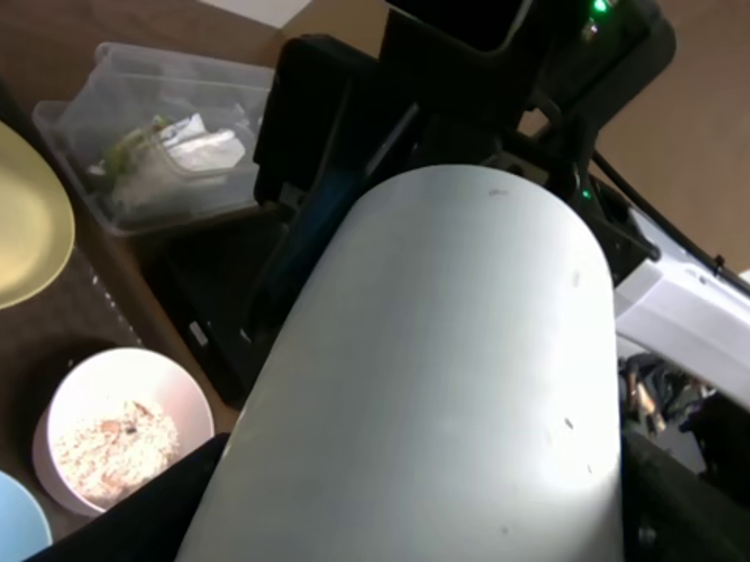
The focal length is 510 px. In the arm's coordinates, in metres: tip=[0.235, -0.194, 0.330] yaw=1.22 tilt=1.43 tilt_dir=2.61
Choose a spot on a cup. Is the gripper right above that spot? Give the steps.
Cup: pixel (446, 359)
Where the gripper would land: (412, 461)
Gap right in the picture ≈ -0.021 m (measured in the arm's xy plane; from this camera angle, the point appears right of the landing spot)
Gap up in the picture ≈ -0.001 m
Picture right, in the arm's axes = (cos(yaw), sin(yaw)) = (cos(1.22), sin(1.22)) = (0.344, 0.939)
Picture up, in the arm's axes = (-sin(yaw), cos(yaw)) = (-0.939, 0.344)
Move = gap right * picture right + gap up * picture up = -0.021 * (0.344, 0.939) + (-0.001) * (-0.939, 0.344) = (-0.006, -0.020) m
New position = tip + move = (0.235, -0.194) + (-0.006, -0.020) = (0.229, -0.214) m
Distance to move = sqrt((-0.006)^2 + (-0.020)^2) = 0.021 m
Lined up (within 0.02 m)? 0.021 >= 0.02, so no
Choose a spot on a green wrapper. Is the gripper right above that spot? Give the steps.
Green wrapper: pixel (133, 149)
Where the gripper would land: (412, 461)
Gap right in the picture ≈ -0.067 m
Gap up in the picture ≈ 0.356 m
Picture right, in the arm's axes = (cos(yaw), sin(yaw)) = (cos(1.22), sin(1.22)) = (0.344, 0.939)
Picture up, in the arm's axes = (-sin(yaw), cos(yaw)) = (-0.939, 0.344)
Move = gap right * picture right + gap up * picture up = -0.067 * (0.344, 0.939) + 0.356 * (-0.939, 0.344) = (-0.357, 0.060) m
New position = tip + move = (0.235, -0.194) + (-0.357, 0.060) = (-0.122, -0.134) m
Distance to move = sqrt((-0.357)^2 + 0.060^2) = 0.362 m
Lined up (within 0.02 m)? 0.362 >= 0.02, so no
